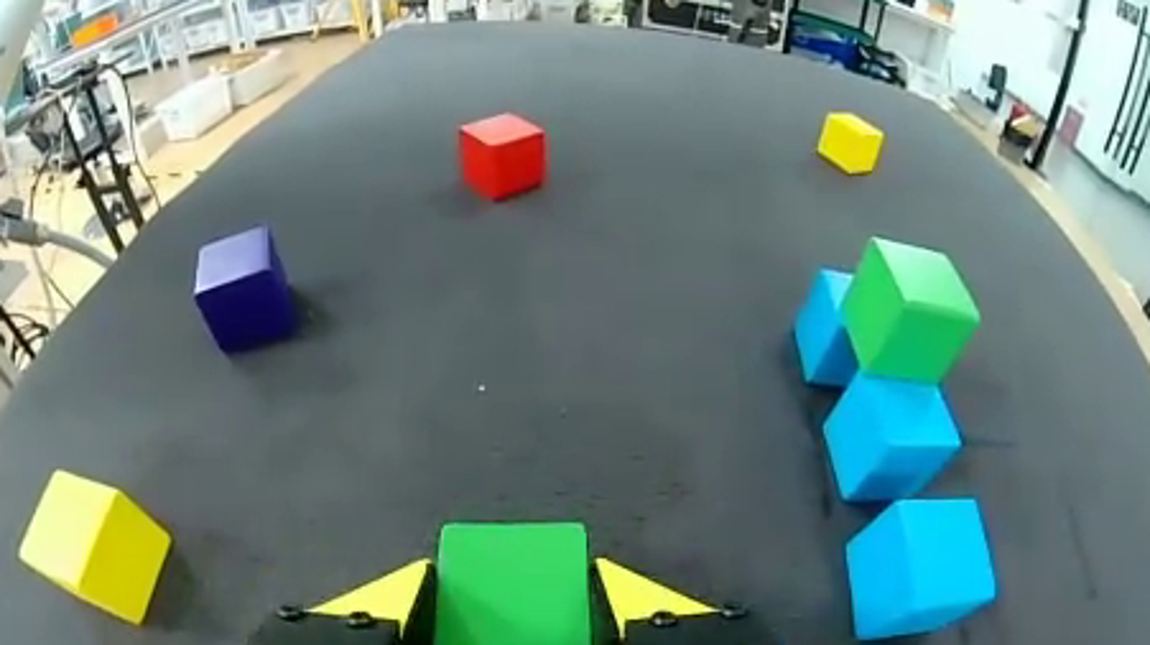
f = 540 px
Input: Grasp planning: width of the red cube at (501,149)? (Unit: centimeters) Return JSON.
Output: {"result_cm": 3.9}
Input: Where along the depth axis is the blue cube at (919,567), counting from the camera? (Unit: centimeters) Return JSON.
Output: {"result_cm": 9.7}
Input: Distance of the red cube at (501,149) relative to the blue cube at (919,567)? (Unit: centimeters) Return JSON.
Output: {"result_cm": 22.3}
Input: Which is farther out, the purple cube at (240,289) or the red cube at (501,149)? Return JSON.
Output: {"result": "red cube"}
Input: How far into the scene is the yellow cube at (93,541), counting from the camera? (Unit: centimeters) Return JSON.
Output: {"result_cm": 9.6}
